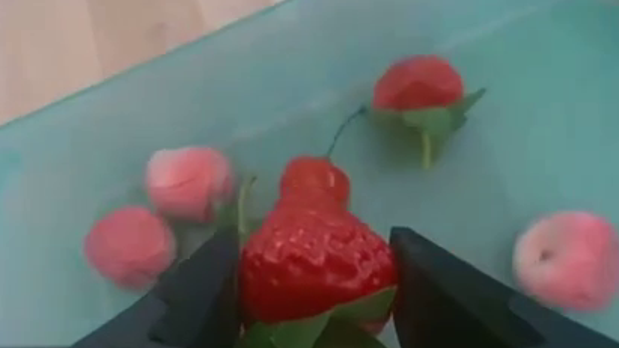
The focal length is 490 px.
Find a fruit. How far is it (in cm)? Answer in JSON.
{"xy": [568, 256], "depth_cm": 15.8}
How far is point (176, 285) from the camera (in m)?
0.077
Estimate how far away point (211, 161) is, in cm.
17.8
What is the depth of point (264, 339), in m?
0.090
